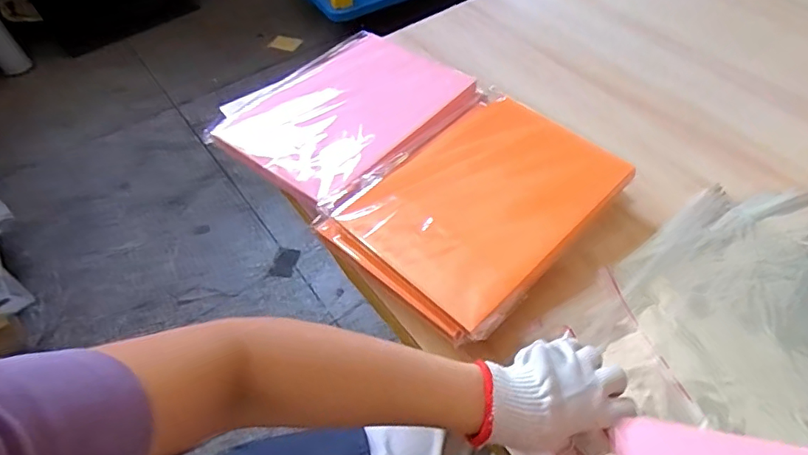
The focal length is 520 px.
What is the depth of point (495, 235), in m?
0.592
